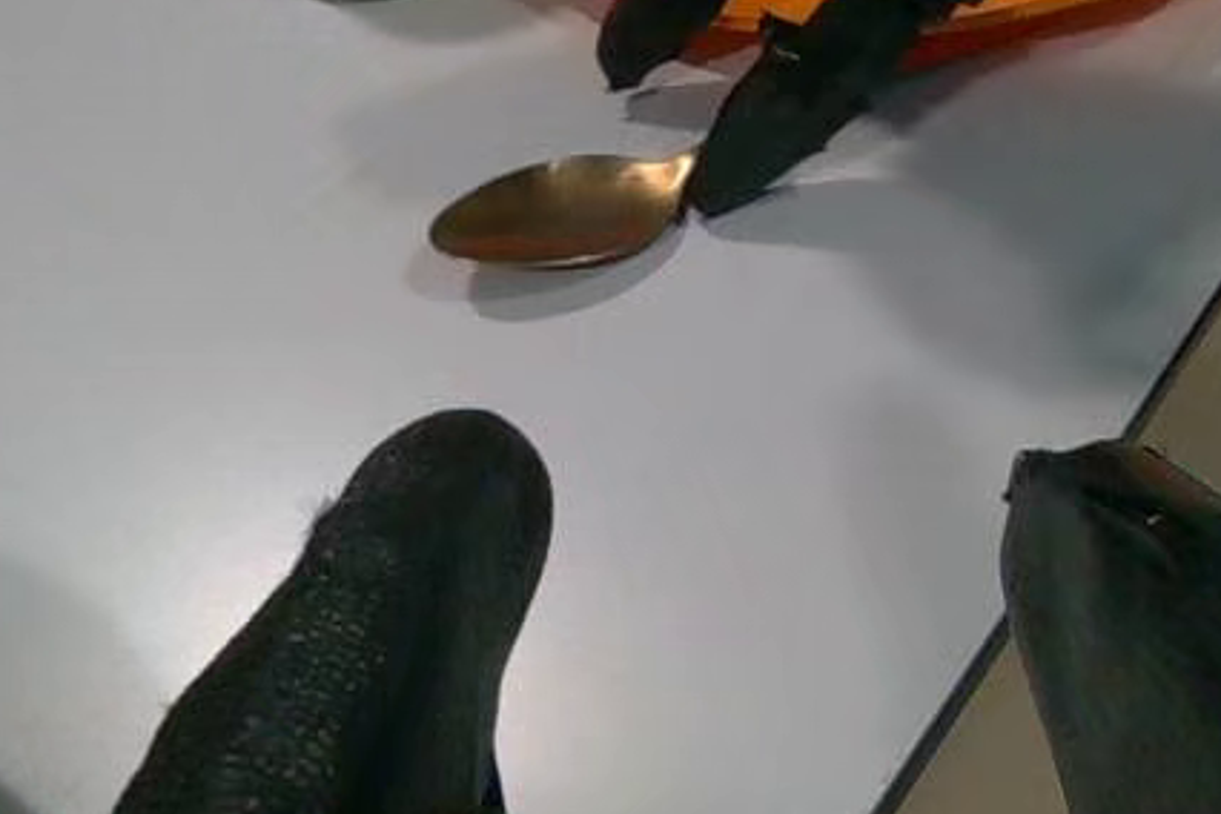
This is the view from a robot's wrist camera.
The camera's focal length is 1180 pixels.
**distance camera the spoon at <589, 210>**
293mm

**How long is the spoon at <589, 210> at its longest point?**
62mm

